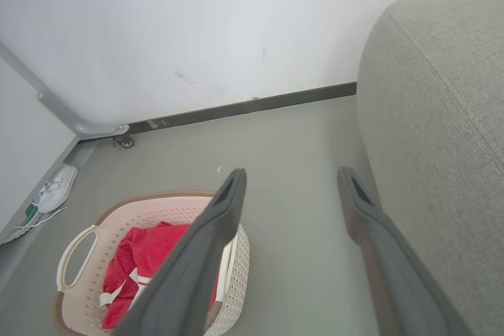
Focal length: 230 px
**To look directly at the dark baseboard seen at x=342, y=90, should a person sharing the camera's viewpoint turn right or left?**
Right

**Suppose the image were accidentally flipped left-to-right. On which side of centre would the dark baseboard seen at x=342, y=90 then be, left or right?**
Left

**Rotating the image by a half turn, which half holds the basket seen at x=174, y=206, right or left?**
Right

